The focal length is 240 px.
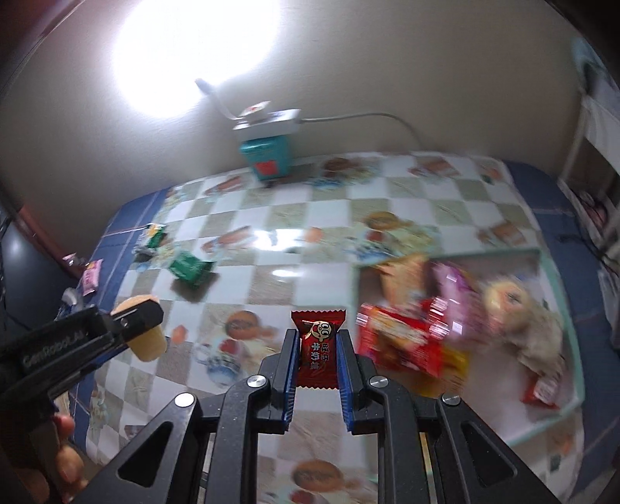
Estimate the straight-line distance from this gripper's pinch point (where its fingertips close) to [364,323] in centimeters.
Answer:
10.8

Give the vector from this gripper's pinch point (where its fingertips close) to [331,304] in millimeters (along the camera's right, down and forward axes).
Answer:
(19, 1, 153)

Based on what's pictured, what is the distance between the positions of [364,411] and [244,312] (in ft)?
0.832

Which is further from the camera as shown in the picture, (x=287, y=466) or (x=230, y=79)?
(x=230, y=79)

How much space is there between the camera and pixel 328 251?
32.3 cm

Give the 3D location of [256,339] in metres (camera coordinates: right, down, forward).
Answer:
(-0.069, 0.079, 0.275)

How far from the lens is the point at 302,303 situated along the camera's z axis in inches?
11.38

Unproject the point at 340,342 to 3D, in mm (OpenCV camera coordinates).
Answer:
(12, 32, 107)

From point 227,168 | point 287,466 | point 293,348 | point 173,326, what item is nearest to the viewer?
point 293,348

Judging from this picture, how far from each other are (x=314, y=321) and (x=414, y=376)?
127 mm

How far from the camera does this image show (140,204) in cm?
53.7

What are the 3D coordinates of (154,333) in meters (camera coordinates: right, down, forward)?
(-0.104, 0.039, 0.128)

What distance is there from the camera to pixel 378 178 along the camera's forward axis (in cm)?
39.1

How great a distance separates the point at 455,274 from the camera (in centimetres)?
22.5

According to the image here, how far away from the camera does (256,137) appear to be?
0.373 metres

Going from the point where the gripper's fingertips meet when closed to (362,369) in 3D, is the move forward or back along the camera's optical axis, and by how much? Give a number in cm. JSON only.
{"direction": "back", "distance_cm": 4.3}

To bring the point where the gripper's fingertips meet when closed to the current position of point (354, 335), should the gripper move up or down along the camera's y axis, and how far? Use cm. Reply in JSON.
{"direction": "down", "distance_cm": 3.2}

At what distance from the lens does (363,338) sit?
21.7cm

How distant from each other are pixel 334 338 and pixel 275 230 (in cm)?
27.7

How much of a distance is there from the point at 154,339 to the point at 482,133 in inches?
24.39

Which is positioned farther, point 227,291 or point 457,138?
point 457,138

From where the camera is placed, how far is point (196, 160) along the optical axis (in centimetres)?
47.5

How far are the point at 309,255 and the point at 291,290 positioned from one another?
55 millimetres

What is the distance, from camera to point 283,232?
359mm

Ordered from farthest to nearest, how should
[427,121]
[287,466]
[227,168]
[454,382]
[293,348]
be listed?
[227,168], [427,121], [287,466], [454,382], [293,348]

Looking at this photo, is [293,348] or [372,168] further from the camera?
[372,168]

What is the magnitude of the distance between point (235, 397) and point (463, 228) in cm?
35.9
